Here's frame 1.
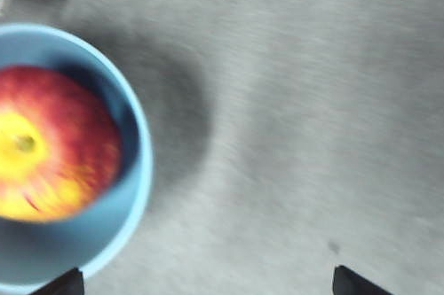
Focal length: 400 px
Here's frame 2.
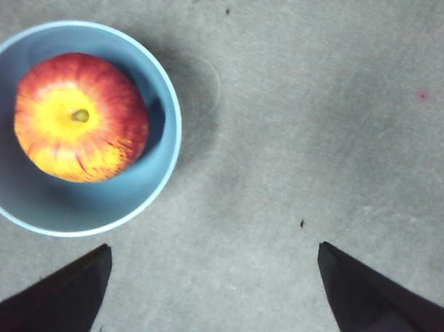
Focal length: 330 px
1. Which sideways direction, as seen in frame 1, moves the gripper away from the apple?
right
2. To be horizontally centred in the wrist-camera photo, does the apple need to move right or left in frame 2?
right
